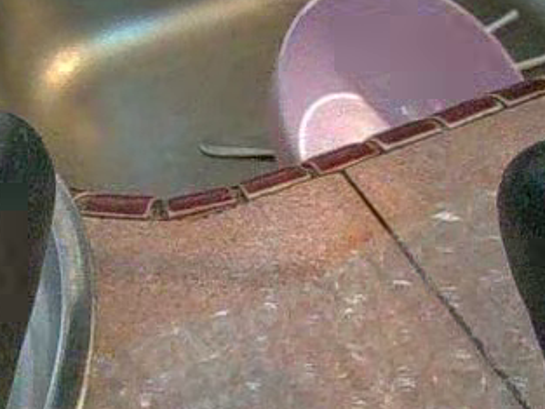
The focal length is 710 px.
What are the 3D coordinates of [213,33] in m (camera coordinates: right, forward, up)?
(-0.042, 0.486, 0.120)

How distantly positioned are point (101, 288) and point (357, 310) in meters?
0.058

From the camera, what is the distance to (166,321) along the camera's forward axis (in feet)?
0.503

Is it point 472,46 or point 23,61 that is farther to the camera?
point 23,61

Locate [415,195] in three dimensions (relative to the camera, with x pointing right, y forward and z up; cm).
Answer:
(3.4, 17.4, 0.2)

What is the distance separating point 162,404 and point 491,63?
0.250 meters

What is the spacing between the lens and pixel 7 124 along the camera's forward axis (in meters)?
0.096

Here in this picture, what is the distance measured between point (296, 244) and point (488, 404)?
0.053 meters

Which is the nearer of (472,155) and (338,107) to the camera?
(472,155)

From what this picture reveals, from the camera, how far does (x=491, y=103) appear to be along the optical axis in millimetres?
196

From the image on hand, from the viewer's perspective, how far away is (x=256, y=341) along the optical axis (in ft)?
0.489

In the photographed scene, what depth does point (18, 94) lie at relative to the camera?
15.31 inches

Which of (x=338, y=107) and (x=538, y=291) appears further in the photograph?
(x=338, y=107)

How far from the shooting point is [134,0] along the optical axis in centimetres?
46.0

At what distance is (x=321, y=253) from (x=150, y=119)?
0.292 m

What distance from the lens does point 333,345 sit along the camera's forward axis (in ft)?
0.484

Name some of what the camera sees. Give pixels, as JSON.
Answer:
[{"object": "lilac bowl", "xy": [389, 70]}]

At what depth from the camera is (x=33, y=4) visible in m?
0.408
